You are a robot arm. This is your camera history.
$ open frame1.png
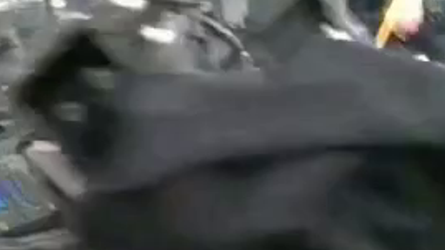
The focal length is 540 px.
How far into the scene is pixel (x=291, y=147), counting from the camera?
9.9 cm.

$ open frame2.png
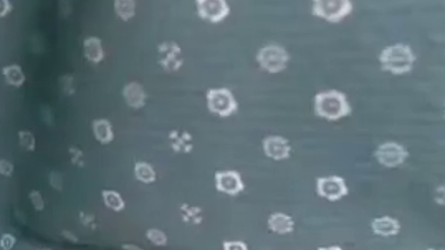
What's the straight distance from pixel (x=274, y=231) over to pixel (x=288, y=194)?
0.5 cm.

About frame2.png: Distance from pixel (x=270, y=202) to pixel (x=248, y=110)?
1.3 cm.

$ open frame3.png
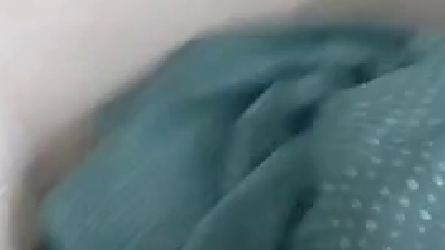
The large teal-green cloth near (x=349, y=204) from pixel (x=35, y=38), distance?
18.5 cm.

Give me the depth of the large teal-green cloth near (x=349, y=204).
24.4 cm.

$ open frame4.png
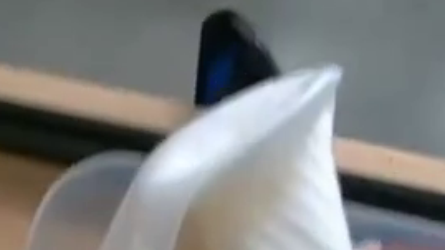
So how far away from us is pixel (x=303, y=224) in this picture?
19.1 cm.

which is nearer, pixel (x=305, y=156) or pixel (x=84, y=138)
Pixel (x=305, y=156).

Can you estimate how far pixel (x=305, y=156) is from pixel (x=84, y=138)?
10.0 cm.

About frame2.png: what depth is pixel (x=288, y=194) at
7.0 cm.

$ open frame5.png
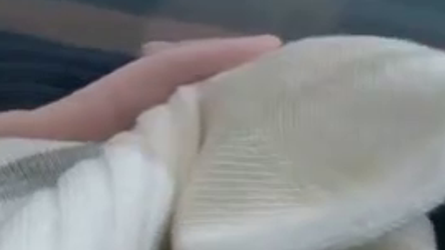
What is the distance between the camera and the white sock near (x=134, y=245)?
8.7 cm.

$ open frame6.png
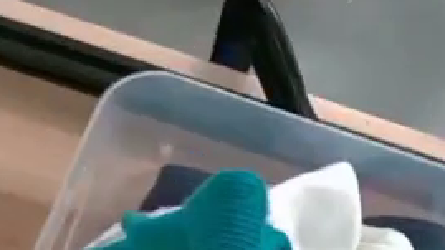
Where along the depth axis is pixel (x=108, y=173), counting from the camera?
28.1 cm.

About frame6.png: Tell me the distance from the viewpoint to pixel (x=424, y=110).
140.3 cm.

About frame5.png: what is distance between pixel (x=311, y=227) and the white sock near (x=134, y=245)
2.9 cm.

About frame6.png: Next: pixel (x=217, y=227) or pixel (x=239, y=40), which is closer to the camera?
Pixel (x=217, y=227).

